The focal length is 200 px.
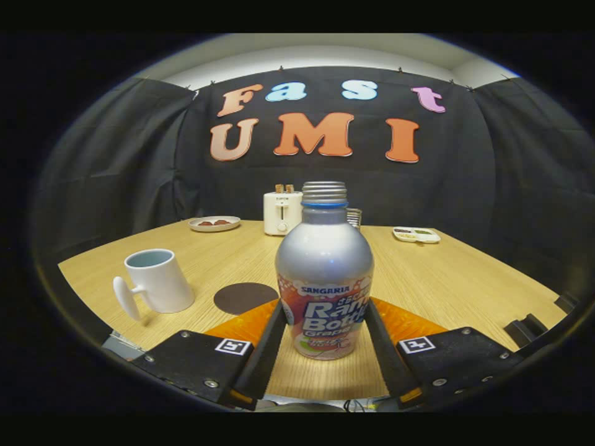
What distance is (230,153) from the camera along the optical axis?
3.424ft

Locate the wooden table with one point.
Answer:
(450, 279)

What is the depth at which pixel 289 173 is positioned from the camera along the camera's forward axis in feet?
3.182

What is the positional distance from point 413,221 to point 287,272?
0.920m

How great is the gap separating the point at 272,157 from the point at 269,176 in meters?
0.114

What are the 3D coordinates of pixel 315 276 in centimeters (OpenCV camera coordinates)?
(0.9, 3.4, 10.8)

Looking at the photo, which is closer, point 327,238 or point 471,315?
point 327,238

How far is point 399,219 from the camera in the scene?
86.6 centimetres

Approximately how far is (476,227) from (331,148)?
91.4 centimetres

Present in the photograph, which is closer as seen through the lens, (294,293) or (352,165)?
(294,293)

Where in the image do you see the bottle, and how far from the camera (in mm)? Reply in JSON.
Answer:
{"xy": [323, 272], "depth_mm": 107}

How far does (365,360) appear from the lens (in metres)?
0.143

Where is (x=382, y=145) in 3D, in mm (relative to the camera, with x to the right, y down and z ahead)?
(396, -429, 826)

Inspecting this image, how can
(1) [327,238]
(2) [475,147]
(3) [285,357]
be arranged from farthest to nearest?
(2) [475,147] > (3) [285,357] > (1) [327,238]

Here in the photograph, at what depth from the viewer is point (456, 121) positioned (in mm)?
672

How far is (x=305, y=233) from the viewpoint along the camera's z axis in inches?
4.68

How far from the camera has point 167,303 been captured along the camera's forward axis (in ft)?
0.658

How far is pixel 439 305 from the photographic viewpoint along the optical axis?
0.749 ft

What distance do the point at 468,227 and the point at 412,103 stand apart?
0.819 metres
